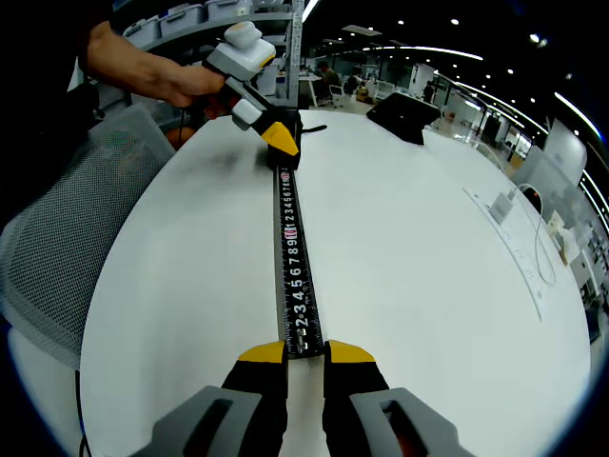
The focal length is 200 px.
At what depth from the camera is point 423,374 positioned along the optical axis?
0.112 meters

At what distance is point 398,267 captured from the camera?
177mm

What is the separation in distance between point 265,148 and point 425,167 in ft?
1.048

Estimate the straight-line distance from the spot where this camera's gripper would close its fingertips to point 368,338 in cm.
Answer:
4.4

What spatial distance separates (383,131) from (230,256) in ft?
1.679

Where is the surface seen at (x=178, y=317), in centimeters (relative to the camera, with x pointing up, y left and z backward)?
(-6.0, 10.3, -13.0)

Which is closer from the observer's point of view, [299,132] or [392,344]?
[392,344]

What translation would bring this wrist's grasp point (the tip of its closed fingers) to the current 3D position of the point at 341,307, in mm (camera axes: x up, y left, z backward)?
(12, -22, -24)

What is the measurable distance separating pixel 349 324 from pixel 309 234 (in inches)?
3.66

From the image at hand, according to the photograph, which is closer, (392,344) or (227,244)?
(392,344)

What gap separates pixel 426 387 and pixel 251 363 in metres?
0.133

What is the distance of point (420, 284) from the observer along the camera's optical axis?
0.166m

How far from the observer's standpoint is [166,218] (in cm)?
20.0

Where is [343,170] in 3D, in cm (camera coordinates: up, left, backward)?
(10.8, -5.4, -28.4)

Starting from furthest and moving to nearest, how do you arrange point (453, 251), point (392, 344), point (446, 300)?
point (453, 251) > point (446, 300) > point (392, 344)

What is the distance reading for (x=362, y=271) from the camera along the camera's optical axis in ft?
0.564

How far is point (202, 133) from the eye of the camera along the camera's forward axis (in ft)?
1.309

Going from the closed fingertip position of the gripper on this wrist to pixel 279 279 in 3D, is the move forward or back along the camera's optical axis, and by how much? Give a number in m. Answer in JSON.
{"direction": "forward", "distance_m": 0.034}

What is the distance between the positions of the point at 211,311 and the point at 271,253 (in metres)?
0.073

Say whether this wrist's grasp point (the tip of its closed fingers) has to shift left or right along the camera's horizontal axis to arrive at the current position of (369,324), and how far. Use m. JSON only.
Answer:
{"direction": "right", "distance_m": 0.044}

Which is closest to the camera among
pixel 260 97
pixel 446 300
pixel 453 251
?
pixel 446 300

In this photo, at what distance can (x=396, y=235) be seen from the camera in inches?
8.03

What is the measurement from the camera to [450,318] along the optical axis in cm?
14.2

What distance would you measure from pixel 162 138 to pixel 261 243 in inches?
14.38

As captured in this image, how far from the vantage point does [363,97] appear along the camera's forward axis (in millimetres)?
3877

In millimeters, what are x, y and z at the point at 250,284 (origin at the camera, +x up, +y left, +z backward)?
(-33, 46, -157)

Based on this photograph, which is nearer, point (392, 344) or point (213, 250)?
point (392, 344)
